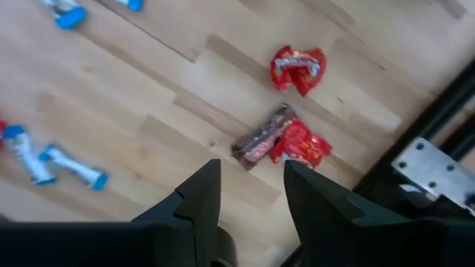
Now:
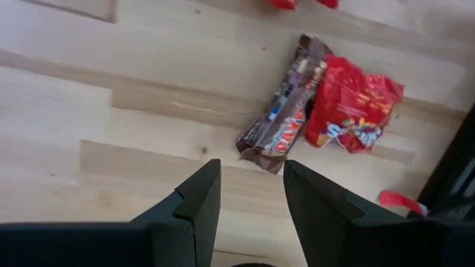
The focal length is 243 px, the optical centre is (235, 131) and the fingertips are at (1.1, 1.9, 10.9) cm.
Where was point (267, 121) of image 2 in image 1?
[252, 139]
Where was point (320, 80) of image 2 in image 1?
[286, 129]
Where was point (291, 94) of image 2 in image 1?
[269, 130]
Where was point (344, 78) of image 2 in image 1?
[298, 132]
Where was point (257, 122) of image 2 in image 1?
[247, 138]
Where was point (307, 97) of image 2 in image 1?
[277, 135]
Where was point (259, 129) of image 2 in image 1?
[246, 142]
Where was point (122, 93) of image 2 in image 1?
[181, 98]
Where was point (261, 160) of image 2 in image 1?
[241, 160]
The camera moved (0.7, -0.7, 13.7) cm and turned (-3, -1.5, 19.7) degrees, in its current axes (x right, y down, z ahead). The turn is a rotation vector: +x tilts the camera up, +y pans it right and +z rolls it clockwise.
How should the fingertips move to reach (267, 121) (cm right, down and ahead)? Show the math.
Match in image 1: (252, 139)
Lens distortion: small
Corrected for the turn = (252, 139) rotated by (3, 1.5, -19.7) degrees = (258, 119)
Shift in x = 258 - 267 = -9 px, too small to triangulate
Depth by eye: about 16.7 cm
Right of the camera = (x - centre x) * depth / focal length = (267 - 235) * 16.7 / 243 = 2.2 cm
Down from the camera = (y - centre y) * depth / focal length = (121 - 131) * 16.7 / 243 = -0.7 cm
From the fingertips = (right, down, depth) - fingertips = (2.2, -0.7, 16.7) - (1.1, 1.9, 10.9) = (1.1, -2.6, 5.8) cm
Is that point where the fingertips would close? no
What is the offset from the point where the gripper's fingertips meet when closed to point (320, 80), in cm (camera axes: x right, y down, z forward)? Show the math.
Match in image 1: (286, 129)
Lens distortion: small
Corrected for the turn = (286, 129) rotated by (3, 1.5, -19.7) degrees = (287, 98)
Shift in x = 287 - 320 = -33 px
Pixels from centre = 287 - 235 = 52 px
Depth = (focal length * move right - pixels from centre * move ahead) / shift = (243 * 0.7 - 52 * 13.7) / (-33) = (170.1 - 712.4) / (-33) = -542.3 / (-33) = 16.4 cm
Right of the camera = (x - centre x) * depth / focal length = (320 - 235) * 16.4 / 243 = 5.7 cm
Down from the camera = (y - centre y) * depth / focal length = (80 - 131) * 16.4 / 243 = -3.4 cm
From the fingertips = (right, down, depth) - fingertips = (5.7, -3.4, 16.4) - (1.1, 1.9, 10.9) = (4.6, -5.3, 5.5) cm
Is that point where the fingertips would close? no
